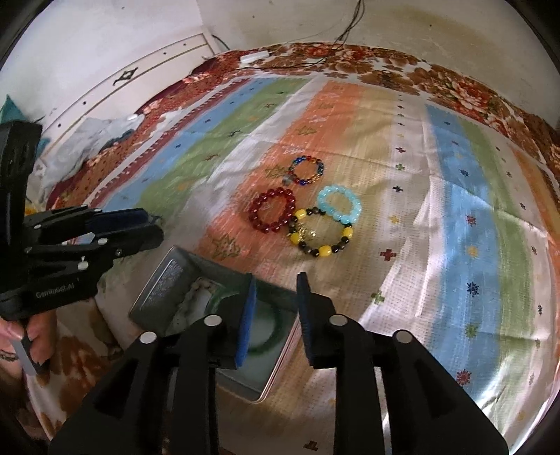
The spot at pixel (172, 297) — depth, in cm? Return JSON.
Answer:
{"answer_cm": 20.5}
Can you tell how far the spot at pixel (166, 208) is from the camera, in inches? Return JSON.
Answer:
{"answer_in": 12.5}
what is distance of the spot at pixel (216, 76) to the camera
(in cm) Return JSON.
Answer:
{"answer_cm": 74.9}
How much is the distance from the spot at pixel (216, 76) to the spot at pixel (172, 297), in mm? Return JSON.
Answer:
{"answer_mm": 944}
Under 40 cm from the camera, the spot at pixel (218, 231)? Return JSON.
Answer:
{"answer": true}
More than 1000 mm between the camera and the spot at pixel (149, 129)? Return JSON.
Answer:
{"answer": false}
